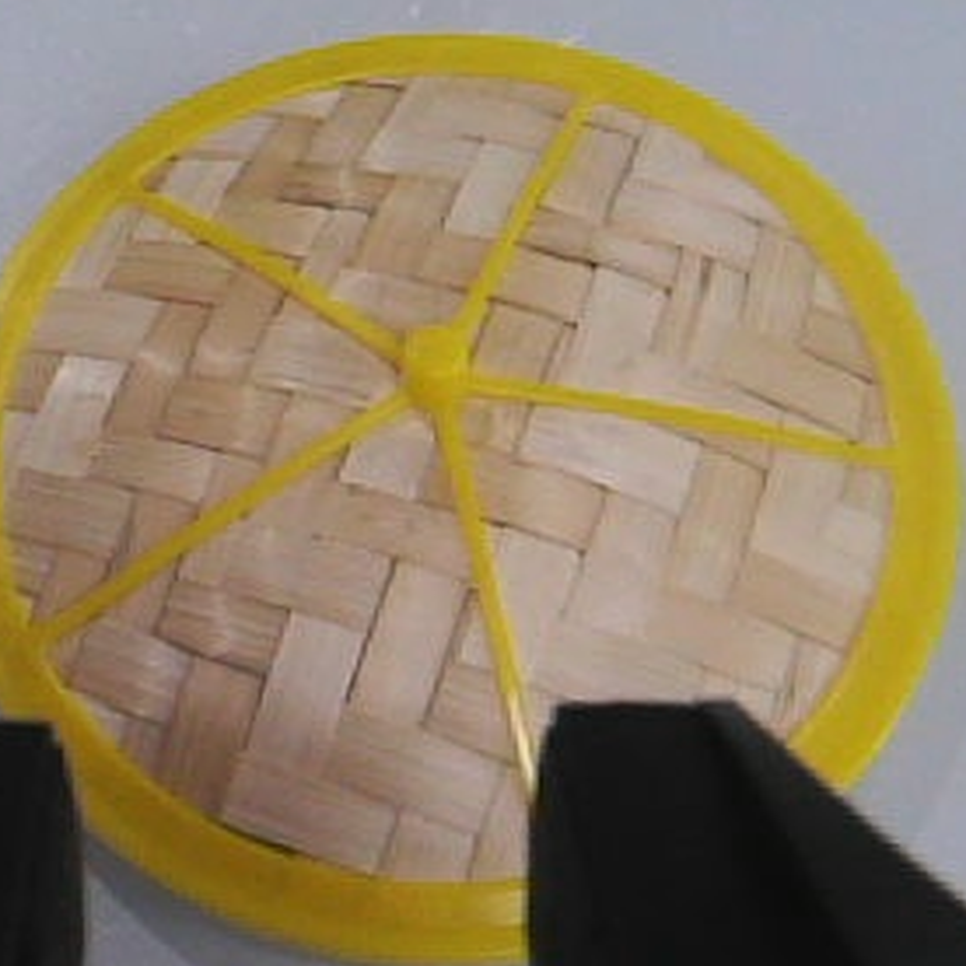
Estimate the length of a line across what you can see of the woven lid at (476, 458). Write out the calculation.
True size ≈ 21.7 cm
Opposite edges: (15, 708), (871, 246)
Apparent size = √((871 - 15)² + (708 - 246)²) = 973 px
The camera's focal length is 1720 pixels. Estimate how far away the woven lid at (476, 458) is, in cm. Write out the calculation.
Depth = focal length × true size / apparent size = 1720 × 21.7 / 973 = 38.4 cm
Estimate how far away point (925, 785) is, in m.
0.355
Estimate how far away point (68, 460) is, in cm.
37.6
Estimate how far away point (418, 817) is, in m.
0.334
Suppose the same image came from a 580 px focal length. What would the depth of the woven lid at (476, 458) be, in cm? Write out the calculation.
Depth = focal length × true size / apparent size = 580 × 21.7 / 973 = 12.9 cm
